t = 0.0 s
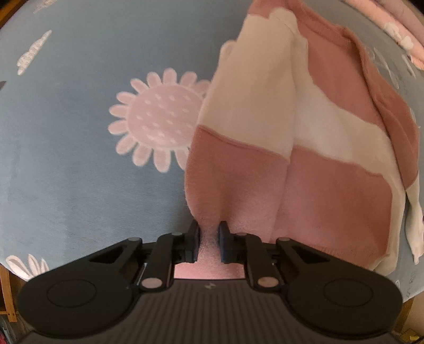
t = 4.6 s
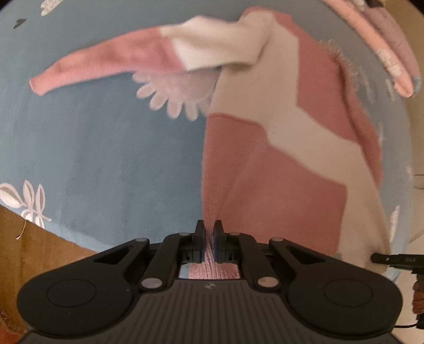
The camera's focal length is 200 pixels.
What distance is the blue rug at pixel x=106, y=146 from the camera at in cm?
about 23.1 cm
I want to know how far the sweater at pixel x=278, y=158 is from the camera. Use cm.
about 27.2 cm
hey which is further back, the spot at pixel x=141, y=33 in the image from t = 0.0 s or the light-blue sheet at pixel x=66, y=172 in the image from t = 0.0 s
the spot at pixel x=141, y=33 in the image from t = 0.0 s
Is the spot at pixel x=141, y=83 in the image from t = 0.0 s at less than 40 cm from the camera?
yes
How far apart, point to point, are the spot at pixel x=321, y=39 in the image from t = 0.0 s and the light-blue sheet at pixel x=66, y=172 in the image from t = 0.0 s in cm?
about 49.9 cm
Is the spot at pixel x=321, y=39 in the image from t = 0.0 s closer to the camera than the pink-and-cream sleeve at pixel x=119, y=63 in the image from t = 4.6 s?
no
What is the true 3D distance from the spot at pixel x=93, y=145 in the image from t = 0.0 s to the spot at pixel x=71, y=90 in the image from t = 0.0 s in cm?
about 11.3 cm
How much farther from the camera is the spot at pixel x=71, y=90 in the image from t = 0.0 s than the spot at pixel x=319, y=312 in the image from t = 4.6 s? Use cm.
18.2 cm
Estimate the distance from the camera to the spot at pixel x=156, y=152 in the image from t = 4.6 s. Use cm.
about 25.2 cm
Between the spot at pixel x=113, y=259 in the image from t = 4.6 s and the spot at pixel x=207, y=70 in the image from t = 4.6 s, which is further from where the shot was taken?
the spot at pixel x=207, y=70 in the image from t = 4.6 s
